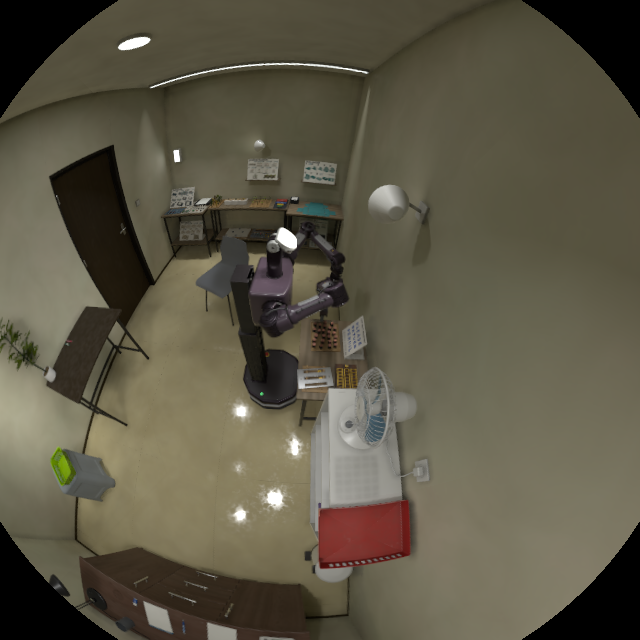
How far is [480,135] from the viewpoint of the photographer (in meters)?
0.390

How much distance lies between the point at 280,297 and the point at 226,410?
1.414 m

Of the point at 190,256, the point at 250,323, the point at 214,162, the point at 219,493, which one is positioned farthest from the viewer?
the point at 190,256

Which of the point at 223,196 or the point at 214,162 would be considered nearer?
the point at 214,162

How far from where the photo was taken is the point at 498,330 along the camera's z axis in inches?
16.81

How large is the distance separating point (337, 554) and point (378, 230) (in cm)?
172.9

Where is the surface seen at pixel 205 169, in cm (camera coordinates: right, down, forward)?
(-164.5, -216.2, 248.5)

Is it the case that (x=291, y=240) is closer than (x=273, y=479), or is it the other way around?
(x=291, y=240)

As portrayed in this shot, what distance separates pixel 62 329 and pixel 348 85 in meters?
3.987

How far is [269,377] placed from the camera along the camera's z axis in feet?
5.965

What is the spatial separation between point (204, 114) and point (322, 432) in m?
3.720

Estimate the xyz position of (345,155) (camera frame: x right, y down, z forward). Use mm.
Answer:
(338, -2180, 2462)

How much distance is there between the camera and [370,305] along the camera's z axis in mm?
1499

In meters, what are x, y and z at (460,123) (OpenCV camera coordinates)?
(0.475, -0.664, 0.457)

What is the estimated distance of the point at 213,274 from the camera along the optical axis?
2256 mm

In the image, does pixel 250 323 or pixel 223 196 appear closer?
pixel 250 323

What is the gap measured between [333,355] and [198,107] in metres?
3.459

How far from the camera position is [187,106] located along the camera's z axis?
5.525 feet

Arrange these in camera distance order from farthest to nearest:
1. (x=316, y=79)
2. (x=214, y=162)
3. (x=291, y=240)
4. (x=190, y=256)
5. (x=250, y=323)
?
(x=190, y=256) → (x=214, y=162) → (x=316, y=79) → (x=250, y=323) → (x=291, y=240)

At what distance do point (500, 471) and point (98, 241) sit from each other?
3.213 m

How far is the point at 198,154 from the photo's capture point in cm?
228.7

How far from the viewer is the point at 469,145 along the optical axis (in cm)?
45.2

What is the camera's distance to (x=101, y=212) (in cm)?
141.5
